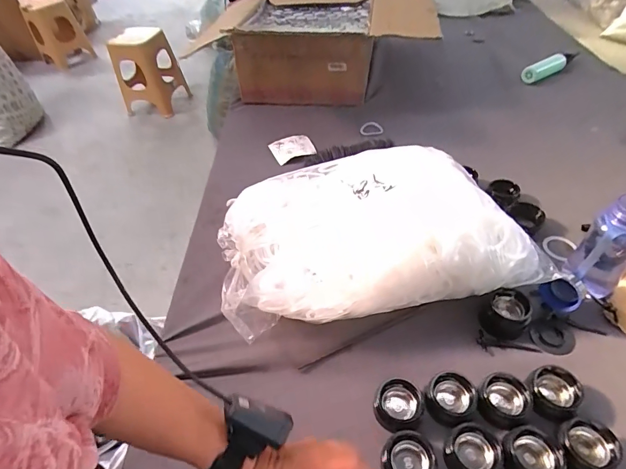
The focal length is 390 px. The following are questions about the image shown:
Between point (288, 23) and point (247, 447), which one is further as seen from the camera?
point (288, 23)

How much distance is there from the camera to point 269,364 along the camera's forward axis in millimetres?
592

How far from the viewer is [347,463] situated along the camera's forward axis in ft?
1.262

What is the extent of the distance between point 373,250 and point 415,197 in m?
0.102

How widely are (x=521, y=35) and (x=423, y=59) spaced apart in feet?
1.482

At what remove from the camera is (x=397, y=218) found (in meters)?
0.576

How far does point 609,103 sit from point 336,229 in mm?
1100

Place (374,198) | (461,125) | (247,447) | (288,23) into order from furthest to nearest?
(288,23) → (461,125) → (374,198) → (247,447)

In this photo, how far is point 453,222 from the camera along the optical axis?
56.3 cm

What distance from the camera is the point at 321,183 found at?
2.377 feet

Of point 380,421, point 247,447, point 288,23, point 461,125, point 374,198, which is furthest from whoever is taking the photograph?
point 288,23

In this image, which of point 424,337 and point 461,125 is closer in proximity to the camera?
point 424,337

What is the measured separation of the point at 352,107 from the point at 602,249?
82.1 cm

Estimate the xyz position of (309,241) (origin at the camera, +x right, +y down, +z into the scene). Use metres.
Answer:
(-0.005, 0.011, 0.600)

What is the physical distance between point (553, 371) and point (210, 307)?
53.9 centimetres

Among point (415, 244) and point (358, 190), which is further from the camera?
point (358, 190)

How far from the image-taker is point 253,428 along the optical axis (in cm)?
37.9

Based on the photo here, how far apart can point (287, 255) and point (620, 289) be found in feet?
1.807

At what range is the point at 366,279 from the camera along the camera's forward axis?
0.572 m

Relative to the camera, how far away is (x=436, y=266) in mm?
565

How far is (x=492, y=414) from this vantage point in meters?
0.523

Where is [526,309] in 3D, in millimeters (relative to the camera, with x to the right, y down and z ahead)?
(328, 115, 600)

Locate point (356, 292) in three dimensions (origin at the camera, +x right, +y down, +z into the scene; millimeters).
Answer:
(64, 86, 573)
